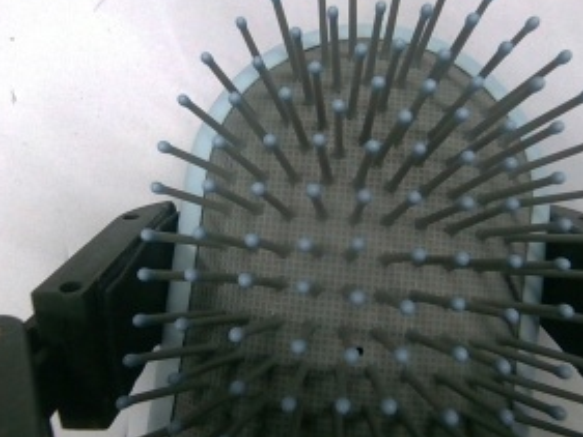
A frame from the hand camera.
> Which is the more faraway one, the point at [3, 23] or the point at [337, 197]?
The point at [3, 23]
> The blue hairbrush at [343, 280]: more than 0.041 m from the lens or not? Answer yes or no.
Yes
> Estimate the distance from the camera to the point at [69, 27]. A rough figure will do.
0.11 m
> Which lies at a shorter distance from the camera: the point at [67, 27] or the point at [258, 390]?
The point at [258, 390]
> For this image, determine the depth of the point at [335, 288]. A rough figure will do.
0.07 m
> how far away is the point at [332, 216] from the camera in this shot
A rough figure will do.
0.08 m
